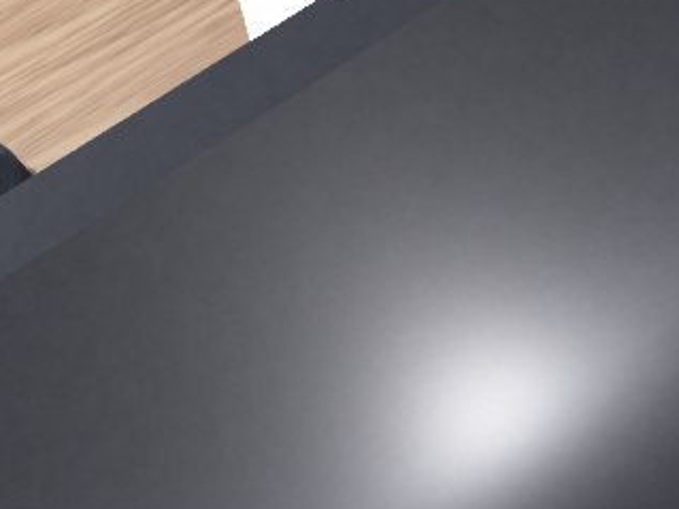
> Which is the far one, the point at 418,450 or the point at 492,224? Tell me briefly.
I think the point at 418,450.
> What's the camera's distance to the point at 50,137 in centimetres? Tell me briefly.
Close to 106.0 centimeters.
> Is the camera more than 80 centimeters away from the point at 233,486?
nope
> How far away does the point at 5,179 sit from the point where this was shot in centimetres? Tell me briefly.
Around 100.6 centimeters.
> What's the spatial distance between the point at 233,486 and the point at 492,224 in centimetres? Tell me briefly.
I'd say 12.7 centimeters.
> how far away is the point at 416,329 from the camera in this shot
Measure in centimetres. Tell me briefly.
Estimated at 42.5 centimeters.
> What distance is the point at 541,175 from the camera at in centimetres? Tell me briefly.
It's about 39.4 centimeters away.
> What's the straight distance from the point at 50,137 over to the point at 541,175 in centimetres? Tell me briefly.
I get 72.7 centimeters.
